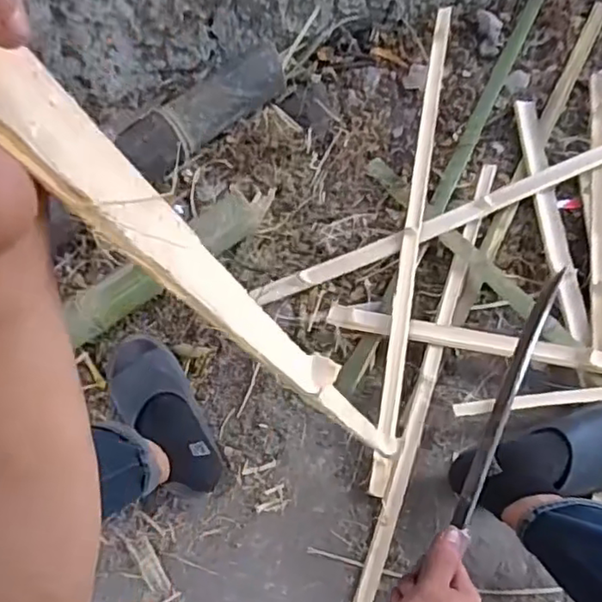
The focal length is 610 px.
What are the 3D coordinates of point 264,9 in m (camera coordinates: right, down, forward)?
(-0.066, -0.485, 1.114)

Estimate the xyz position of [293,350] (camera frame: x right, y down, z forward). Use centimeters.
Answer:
(-0.5, 3.4, 40.5)

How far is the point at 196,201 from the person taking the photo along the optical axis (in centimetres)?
109.8

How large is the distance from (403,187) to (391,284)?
18.4 cm

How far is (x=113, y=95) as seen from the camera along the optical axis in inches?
45.03

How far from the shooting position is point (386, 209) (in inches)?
43.43

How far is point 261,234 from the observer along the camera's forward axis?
1.066 m

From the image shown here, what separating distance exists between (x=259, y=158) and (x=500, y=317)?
493mm

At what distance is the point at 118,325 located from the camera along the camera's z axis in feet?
3.369

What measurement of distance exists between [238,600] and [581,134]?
97.9cm

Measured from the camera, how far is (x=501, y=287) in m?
1.017

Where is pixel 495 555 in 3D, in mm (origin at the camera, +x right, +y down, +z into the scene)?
(279, 366, 848)

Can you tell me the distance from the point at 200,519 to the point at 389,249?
1.747 ft

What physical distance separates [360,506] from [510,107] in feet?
2.479

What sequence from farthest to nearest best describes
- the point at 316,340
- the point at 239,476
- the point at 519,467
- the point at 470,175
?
the point at 470,175
the point at 316,340
the point at 239,476
the point at 519,467

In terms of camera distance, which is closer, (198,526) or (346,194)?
(198,526)

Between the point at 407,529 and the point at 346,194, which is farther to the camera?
the point at 346,194

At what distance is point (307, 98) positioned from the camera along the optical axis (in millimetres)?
1129

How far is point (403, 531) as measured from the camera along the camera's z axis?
0.870 m

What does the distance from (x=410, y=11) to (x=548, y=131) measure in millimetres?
332

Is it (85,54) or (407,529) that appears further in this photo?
(85,54)

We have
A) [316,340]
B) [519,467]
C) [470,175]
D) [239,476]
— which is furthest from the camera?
[470,175]

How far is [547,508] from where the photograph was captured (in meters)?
0.718
